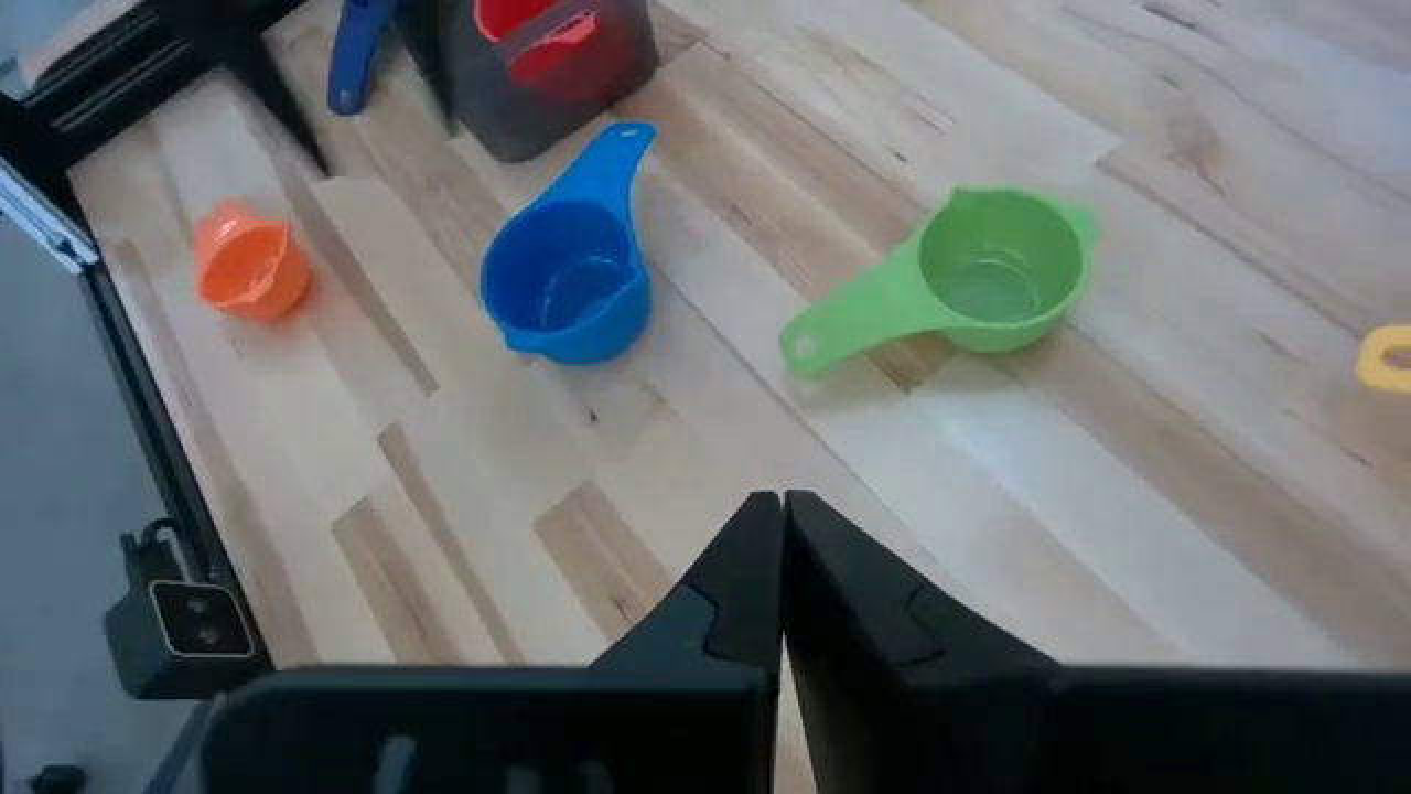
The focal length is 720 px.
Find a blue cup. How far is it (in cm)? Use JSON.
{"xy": [565, 290], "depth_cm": 39.4}
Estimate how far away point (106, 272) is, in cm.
49.0
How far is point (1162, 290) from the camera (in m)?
0.328
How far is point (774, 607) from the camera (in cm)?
6.9
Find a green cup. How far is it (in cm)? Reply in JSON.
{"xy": [982, 279], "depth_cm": 34.2}
